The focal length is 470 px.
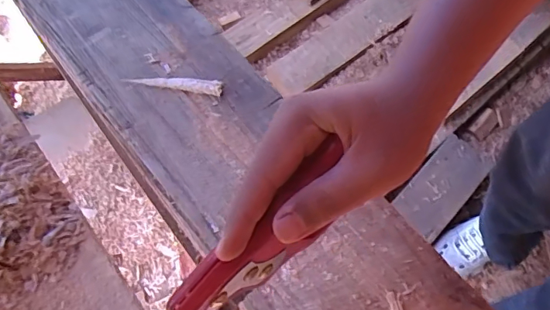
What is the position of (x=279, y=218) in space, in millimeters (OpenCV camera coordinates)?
(2, 33, 244)

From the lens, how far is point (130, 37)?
525 mm

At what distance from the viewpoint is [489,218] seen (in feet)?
2.75

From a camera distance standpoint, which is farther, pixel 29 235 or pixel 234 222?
pixel 29 235

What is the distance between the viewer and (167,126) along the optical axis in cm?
46.9

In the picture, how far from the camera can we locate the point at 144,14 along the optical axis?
54.4 cm

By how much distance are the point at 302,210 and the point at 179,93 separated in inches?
11.02

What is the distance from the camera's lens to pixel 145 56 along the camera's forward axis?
1.673 feet

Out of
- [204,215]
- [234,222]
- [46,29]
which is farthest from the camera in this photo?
[46,29]

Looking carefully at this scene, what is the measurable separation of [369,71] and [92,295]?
108.4cm

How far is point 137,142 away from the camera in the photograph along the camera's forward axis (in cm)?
45.8

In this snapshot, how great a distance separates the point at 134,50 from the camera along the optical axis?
515mm

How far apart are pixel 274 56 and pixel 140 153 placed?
3.198ft

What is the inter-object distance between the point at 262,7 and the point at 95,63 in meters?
0.99

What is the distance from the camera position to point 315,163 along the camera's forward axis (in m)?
0.26

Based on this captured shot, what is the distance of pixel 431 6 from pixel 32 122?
1.29m

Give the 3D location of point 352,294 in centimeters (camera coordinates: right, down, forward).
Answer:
(6.2, 11.2, 37.9)

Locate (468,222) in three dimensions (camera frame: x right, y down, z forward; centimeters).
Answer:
(42.8, 15.0, 104.8)

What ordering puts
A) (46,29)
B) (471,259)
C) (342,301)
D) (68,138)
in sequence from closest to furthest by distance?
1. (342,301)
2. (46,29)
3. (471,259)
4. (68,138)

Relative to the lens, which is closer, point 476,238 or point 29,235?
point 29,235

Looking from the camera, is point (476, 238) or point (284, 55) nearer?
point (476, 238)

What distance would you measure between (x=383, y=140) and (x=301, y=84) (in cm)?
103.4

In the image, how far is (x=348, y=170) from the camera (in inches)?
9.65
